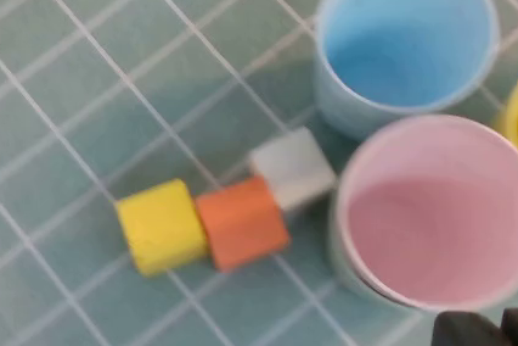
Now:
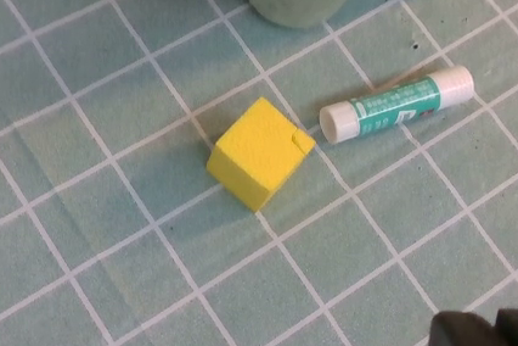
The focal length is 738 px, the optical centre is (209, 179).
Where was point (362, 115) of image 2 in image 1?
out of view
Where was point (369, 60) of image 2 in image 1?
hidden
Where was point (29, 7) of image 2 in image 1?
[112, 325]
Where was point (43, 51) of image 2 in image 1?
out of view
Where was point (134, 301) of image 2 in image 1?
out of view
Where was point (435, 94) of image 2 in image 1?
out of view
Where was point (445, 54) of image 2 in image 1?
out of view
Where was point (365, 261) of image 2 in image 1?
out of view
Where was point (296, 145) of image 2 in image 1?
out of view
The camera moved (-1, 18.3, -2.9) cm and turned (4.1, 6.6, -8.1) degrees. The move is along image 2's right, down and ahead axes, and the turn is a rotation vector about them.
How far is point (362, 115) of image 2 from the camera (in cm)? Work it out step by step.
In image 1: out of view, so can't triangulate
Estimated depth: about 38.3 cm
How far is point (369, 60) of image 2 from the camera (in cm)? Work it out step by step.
In image 1: hidden, so can't triangulate
Estimated depth: about 41.6 cm
